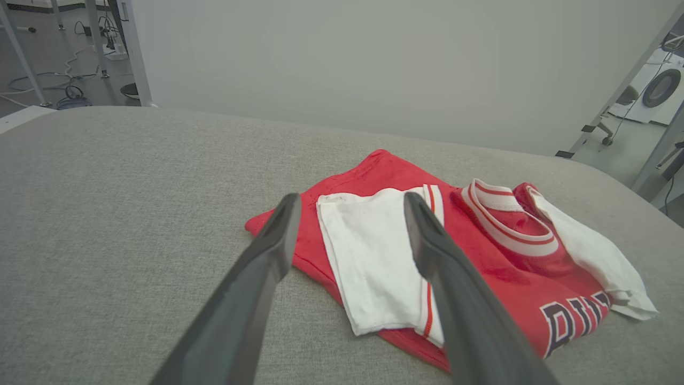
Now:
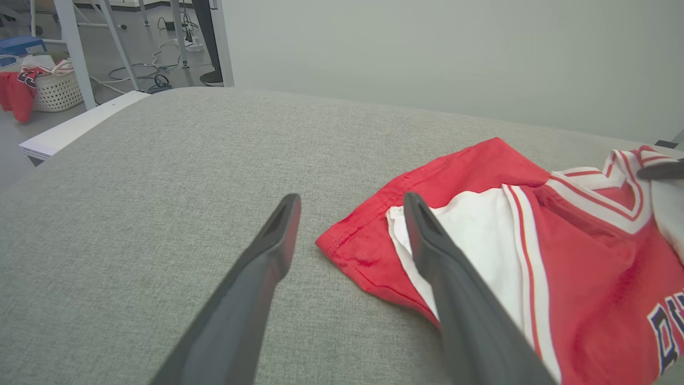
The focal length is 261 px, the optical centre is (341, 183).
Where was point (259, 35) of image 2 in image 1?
[177, 49]
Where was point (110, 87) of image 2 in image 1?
[9, 100]
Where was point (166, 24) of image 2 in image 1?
[85, 29]
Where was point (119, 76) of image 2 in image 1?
[22, 86]
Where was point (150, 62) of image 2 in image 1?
[62, 71]
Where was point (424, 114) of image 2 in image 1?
[341, 135]
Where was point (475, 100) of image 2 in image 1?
[399, 118]
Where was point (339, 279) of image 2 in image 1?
hidden
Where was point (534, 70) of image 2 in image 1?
[447, 91]
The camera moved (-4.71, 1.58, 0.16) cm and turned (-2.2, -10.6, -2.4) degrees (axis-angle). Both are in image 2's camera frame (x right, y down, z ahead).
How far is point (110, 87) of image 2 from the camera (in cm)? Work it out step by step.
In image 1: (9, 100)
Lens distortion: too large to triangulate
Depth by eye ≈ 114.4 cm
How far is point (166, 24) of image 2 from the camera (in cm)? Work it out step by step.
In image 1: (85, 29)
Lens distortion: too large to triangulate
Depth by eye ≈ 201.6 cm
